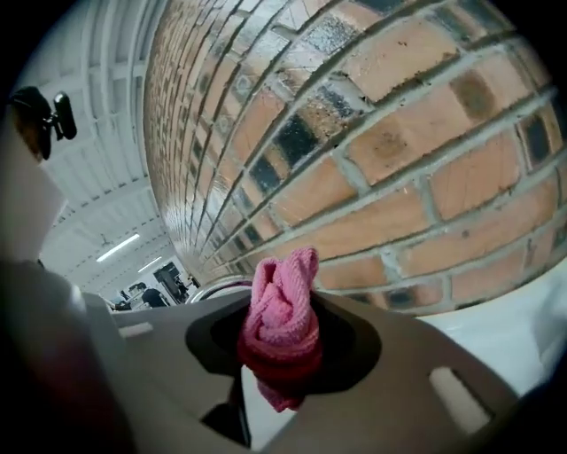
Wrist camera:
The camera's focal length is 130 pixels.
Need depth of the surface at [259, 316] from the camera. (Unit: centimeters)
About 8.1 cm.

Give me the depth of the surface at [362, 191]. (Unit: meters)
About 0.120 m.

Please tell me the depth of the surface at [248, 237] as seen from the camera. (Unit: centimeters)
About 28.7 cm.

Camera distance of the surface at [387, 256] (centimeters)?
About 13.0 cm.

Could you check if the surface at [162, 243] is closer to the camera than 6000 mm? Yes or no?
Yes.

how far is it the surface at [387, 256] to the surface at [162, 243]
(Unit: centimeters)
About 536.2 cm.

